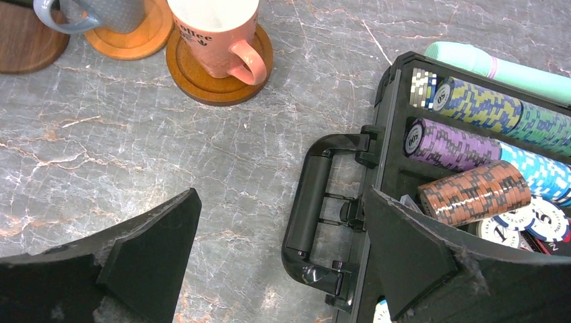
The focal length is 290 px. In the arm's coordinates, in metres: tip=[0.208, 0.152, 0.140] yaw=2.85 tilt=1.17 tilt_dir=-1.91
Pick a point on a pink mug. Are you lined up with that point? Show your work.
Pink mug: pixel (217, 23)
Spot straight below the gripper: (265, 218)
Error right in the image ≈ -0.044 m
Error up in the image ≈ 0.131 m
Image right, in the arm's axes = (cos(yaw), sin(yaw)) = (cos(2.85), sin(2.85)) = (-0.958, 0.287)
Image up, in the arm's axes = (-sin(yaw), cos(yaw)) = (-0.287, -0.958)
Move = error right × image right + error up × image up = -0.044 × (-0.958, 0.287) + 0.131 × (-0.287, -0.958) = (0.005, -0.138) m
New position = tip + move = (0.208, 0.152) + (0.005, -0.138) = (0.213, 0.014) m
Distance to move = √(0.005² + (-0.138)²) = 0.138 m
Lined up (within 0.02 m)? 0.138 ≥ 0.02, so no
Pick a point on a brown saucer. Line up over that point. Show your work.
Brown saucer: pixel (221, 92)
Spot straight below the gripper: (265, 218)
Error right in the image ≈ -0.048 m
Error up in the image ≈ 0.122 m
Image right, in the arm's axes = (cos(yaw), sin(yaw)) = (cos(2.85), sin(2.85)) = (-0.958, 0.287)
Image up, in the arm's axes = (-sin(yaw), cos(yaw)) = (-0.287, -0.958)
Move = error right × image right + error up × image up = -0.048 × (-0.958, 0.287) + 0.122 × (-0.287, -0.958) = (0.011, -0.131) m
New position = tip + move = (0.208, 0.152) + (0.011, -0.131) = (0.219, 0.021) m
Distance to move = √(0.011² + (-0.131)²) = 0.131 m
Lined up already (within 0.02 m)? 0.131 ≥ 0.02, so no
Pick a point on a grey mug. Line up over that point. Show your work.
Grey mug: pixel (118, 15)
Spot straight below the gripper: (265, 218)
Error right in the image ≈ -0.145 m
Error up in the image ≈ 0.181 m
Image right, in the arm's axes = (cos(yaw), sin(yaw)) = (cos(2.85), sin(2.85)) = (-0.958, 0.287)
Image up, in the arm's axes = (-sin(yaw), cos(yaw)) = (-0.287, -0.958)
Move = error right × image right + error up × image up = -0.145 × (-0.958, 0.287) + 0.181 × (-0.287, -0.958) = (0.087, -0.215) m
New position = tip + move = (0.208, 0.152) + (0.087, -0.215) = (0.295, -0.063) m
Distance to move = √(0.087² + (-0.215)²) = 0.232 m
Lined up already (within 0.02 m)? 0.232 ≥ 0.02, so no
